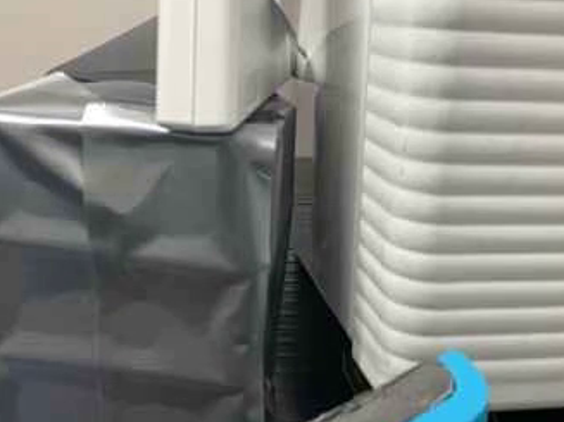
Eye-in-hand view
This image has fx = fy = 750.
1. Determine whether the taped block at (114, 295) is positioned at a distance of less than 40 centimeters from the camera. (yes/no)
yes
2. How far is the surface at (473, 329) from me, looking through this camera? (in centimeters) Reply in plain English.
Along the camera's viewing axis, the surface at (473, 329) is 19.1 centimeters out.
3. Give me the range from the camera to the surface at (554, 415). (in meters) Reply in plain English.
The depth of the surface at (554, 415) is 0.270 meters.
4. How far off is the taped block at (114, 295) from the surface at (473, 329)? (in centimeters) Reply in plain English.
From the surface at (473, 329) to the taped block at (114, 295) it is 10.0 centimeters.
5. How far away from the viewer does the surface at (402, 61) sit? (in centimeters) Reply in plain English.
The surface at (402, 61) appears at a camera distance of 18.2 centimeters.
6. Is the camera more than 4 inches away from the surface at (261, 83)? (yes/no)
yes
